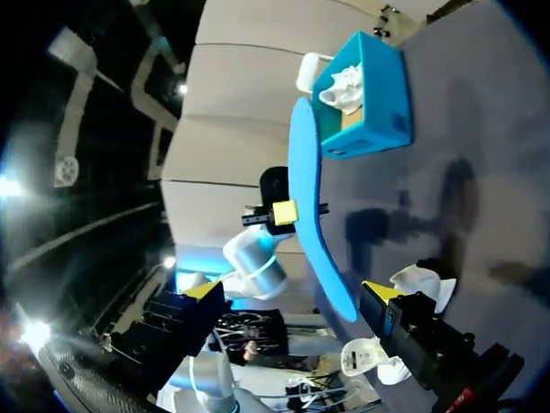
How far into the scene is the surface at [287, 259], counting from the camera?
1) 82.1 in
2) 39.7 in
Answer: 1)
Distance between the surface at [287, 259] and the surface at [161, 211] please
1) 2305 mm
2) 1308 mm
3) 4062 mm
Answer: 3)
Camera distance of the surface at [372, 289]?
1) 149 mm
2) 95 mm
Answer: 2)
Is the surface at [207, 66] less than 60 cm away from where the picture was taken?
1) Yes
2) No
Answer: 2)
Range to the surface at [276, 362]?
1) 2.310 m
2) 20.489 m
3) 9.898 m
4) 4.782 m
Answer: 1)
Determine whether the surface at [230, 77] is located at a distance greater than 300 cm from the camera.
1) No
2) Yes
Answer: 1)
